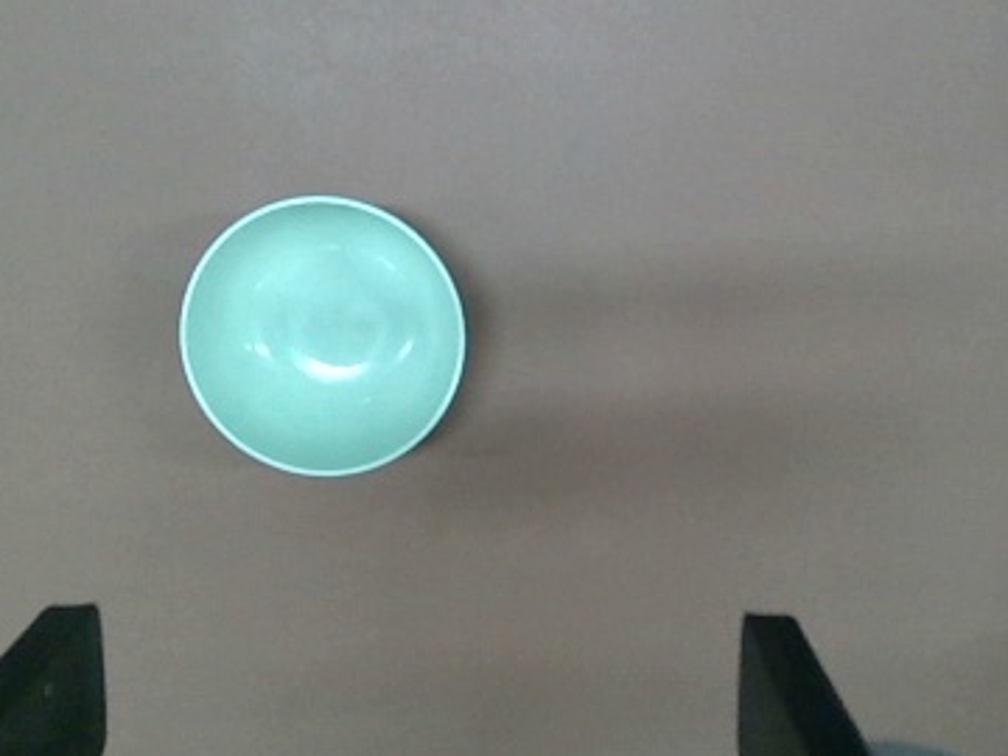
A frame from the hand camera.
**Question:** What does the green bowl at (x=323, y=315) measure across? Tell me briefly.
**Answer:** The green bowl at (x=323, y=315) is roughly 13.9 centimetres across.

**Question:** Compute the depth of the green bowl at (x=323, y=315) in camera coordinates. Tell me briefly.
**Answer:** The green bowl at (x=323, y=315) sits 56.0 centimetres from the camera.

